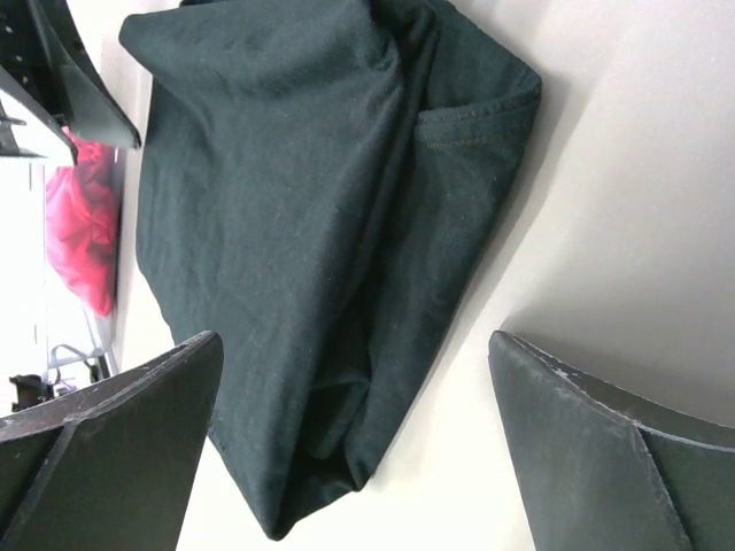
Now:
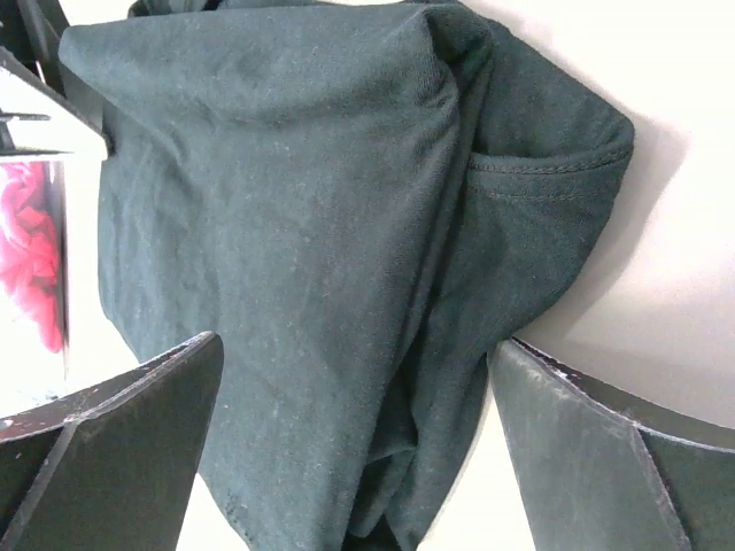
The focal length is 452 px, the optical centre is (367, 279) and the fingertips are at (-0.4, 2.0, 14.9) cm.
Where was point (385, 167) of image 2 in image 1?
[348, 123]
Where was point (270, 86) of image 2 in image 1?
[265, 56]
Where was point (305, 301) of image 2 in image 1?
[283, 241]
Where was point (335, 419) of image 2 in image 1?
[290, 335]
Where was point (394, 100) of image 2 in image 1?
[355, 65]
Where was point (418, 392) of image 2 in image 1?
[375, 330]
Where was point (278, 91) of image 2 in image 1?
[270, 59]
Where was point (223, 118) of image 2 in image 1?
[237, 89]
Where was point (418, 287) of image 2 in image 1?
[367, 227]
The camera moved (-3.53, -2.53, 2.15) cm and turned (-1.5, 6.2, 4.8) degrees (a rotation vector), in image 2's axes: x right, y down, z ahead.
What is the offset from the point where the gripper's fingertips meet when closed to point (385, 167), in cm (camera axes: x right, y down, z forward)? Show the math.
Match in image 1: (348, 123)
Lens distortion: small
With the camera's turn undone = (348, 123) rotated by (1.5, -6.2, -4.8) degrees = (284, 112)
Disparity in x = 284 - 385 = -101 px
Pixels from centre = 284 - 367 = -83 px
Depth = (focal length × move right - pixels from centre × move ahead) / disparity = (452 × (-3.53) - (-83) × 2.15) / (-101) = (-1595.56 - (-178.45)) / (-101) = -1417.11 / (-101) = 14.0 cm
Right of the camera = (x - centre x) × depth / focal length = (385 - 367) × 14.0 / 452 = 0.6 cm
Down from the camera = (y - centre y) × depth / focal length = (167 - 279) × 14.0 / 452 = -3.5 cm
Offset = (right, down, depth) - fingertips = (0.6, -3.5, 14.0) - (-0.4, 2.0, 14.9) = (1.0, -5.5, -0.9) cm
Would closing now pinch that exact spot? no
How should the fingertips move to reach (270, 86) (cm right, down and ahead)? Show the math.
Match in image 1: (265, 56)
Lens distortion: small
With the camera's turn undone = (265, 56) rotated by (1.5, -6.2, -4.8) degrees = (190, 45)
Disparity in x = 190 - 270 = -80 px
Pixels from centre = 190 - 367 = -177 px
Depth = (focal length × move right - pixels from centre × move ahead) / disparity = (452 × (-3.53) - (-177) × 2.15) / (-80) = (-1595.56 - (-380.55)) / (-80) = -1215.01 / (-80) = 15.2 cm
Right of the camera = (x - centre x) × depth / focal length = (270 - 367) × 15.2 / 452 = -3.3 cm
Down from the camera = (y - centre y) × depth / focal length = (86 - 279) × 15.2 / 452 = -6.5 cm
Offset = (right, down, depth) - fingertips = (-3.3, -6.5, 15.2) - (-0.4, 2.0, 14.9) = (-2.9, -8.5, 0.3) cm
Would closing now pinch that exact spot? no
